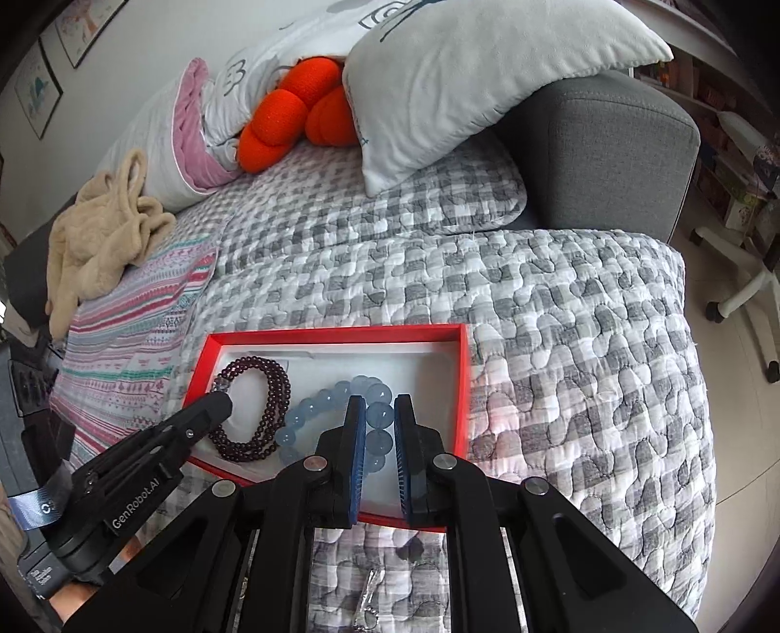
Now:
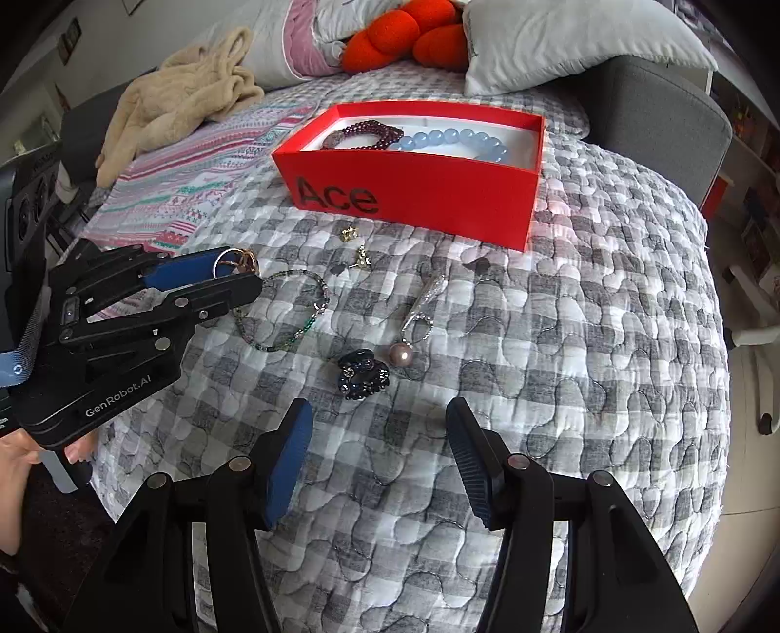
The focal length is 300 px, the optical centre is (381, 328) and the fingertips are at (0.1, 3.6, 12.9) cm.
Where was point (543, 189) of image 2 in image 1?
[482, 391]
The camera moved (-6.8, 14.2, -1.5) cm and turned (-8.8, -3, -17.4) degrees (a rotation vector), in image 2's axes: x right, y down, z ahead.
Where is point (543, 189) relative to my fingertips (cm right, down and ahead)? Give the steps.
Same point in image 1: (482, 391)
Lens distortion: too large to triangulate
Estimated depth ≈ 19.5 cm
Right of the camera ≈ 13.0 cm
Down from the camera ≈ -11.1 cm
From the fingertips = (right, down, depth) - fingertips = (13.0, -11.1, 19.5) - (0.1, 3.6, 12.9) = (12.9, -14.7, 6.6) cm
If I closed now, would that point be between the fingertips? no
